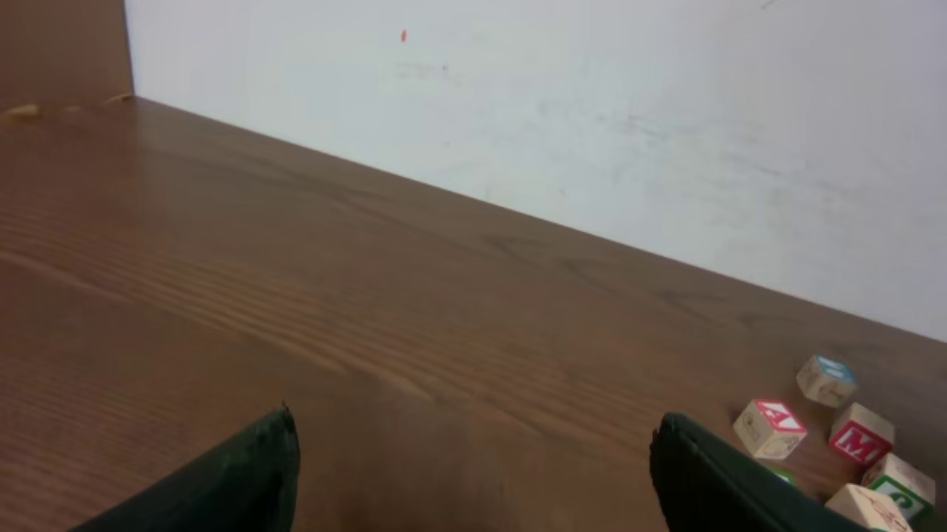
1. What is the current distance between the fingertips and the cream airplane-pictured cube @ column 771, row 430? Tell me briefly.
Looks like 12.8 inches.
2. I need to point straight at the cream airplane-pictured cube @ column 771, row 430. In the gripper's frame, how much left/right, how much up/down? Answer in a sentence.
You'd move 8.1 inches to the right and 7.0 inches down.
